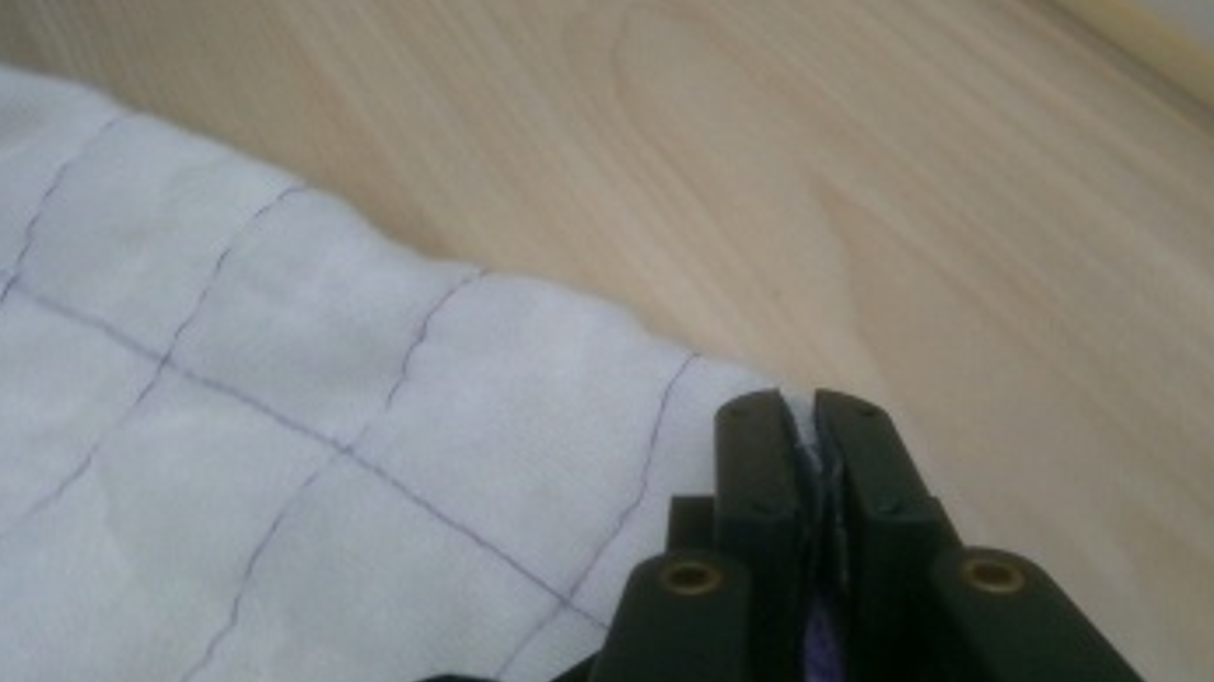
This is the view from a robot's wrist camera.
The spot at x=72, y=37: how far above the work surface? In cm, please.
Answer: Relative to the work surface, the height of the spot at x=72, y=37 is 0.0 centimeters.
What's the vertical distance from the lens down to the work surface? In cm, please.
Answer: The lens's height over the work surface is 12.6 centimeters.
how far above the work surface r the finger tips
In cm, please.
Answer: To bring its tips level with the work surface, the hand must descend 2.1 centimeters.
